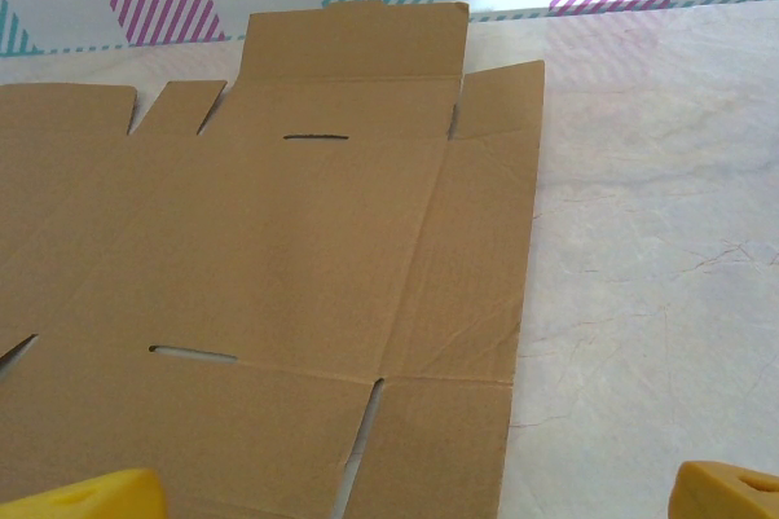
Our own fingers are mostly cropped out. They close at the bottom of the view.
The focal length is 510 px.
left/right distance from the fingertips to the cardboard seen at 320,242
4.3 centimetres to the left
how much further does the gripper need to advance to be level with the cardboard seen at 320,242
15.5 centimetres
